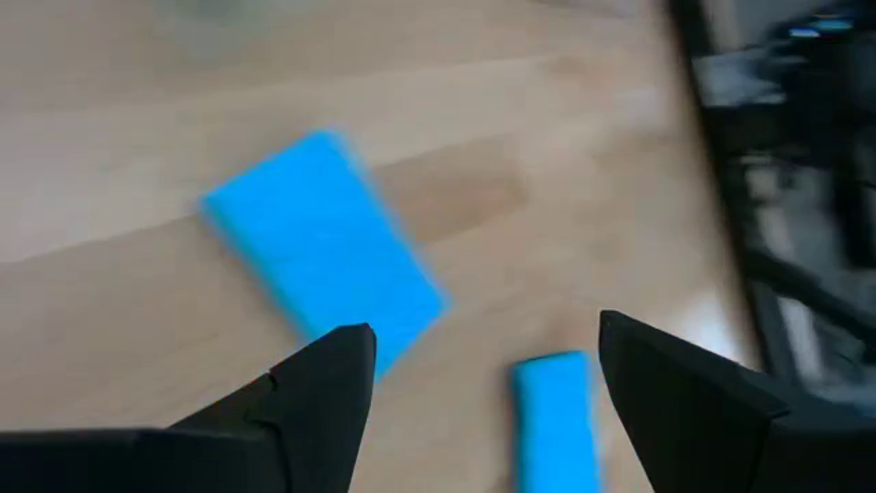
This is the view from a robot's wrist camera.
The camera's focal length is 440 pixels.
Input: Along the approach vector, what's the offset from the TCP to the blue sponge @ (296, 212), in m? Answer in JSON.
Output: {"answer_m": 0.081}
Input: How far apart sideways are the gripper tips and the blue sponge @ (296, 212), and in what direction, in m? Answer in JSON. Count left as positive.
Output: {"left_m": 0.070}
